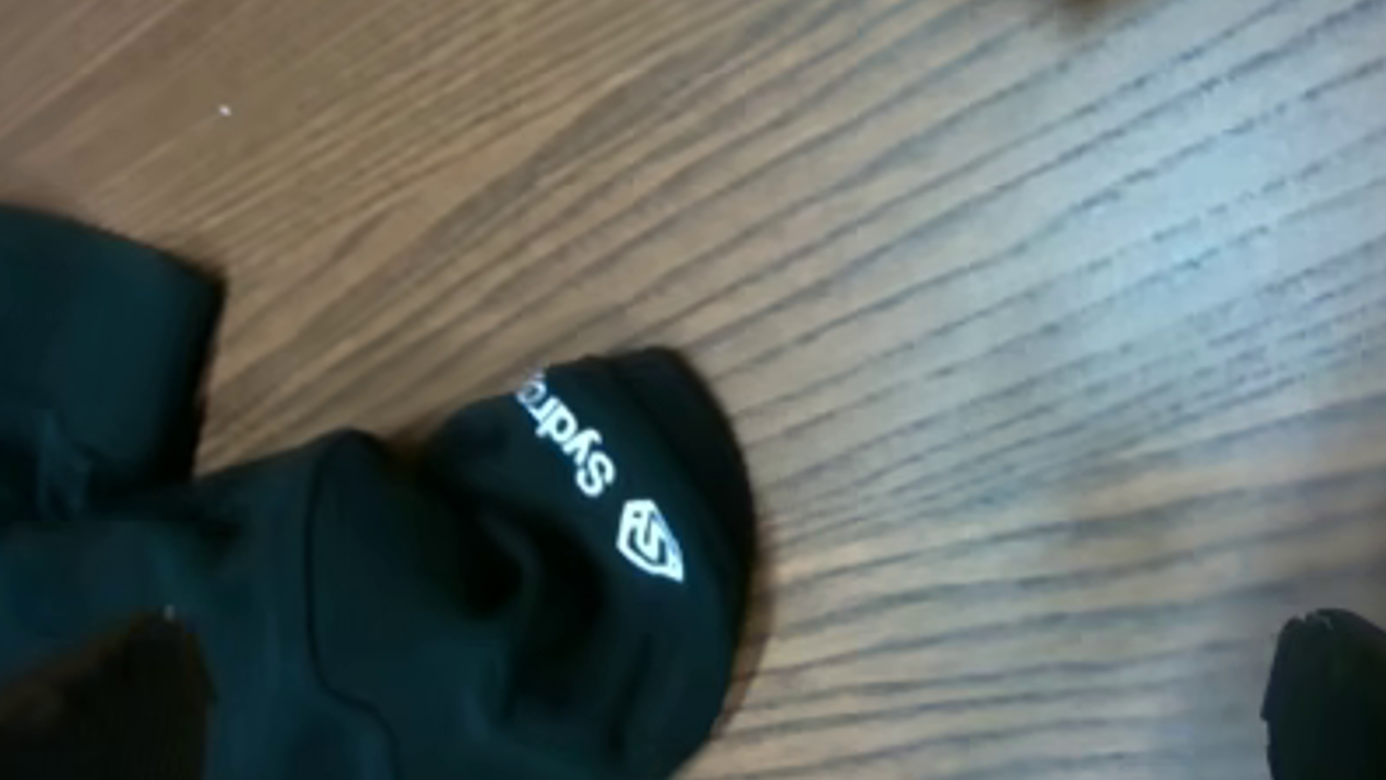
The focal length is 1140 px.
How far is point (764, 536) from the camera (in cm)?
25.8
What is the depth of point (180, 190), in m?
0.352
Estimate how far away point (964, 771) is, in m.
0.235
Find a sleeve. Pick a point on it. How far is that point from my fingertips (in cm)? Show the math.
Where the fingertips would meet: at (733, 667), depth ≈ 9.5 cm
Sleeve: at (530, 571), depth ≈ 25.5 cm
Ahead = object depth − fingertip depth = 25.5 − 9.5 = 16.0 cm
Right of the fingertips ≈ -4.6 cm
Down from the fingertips ≈ 3.7 cm
Straight-line distance = √(ahead² + right² + down²) = √(16.0² + (-4.6)² + 3.7²) = 17.1 cm
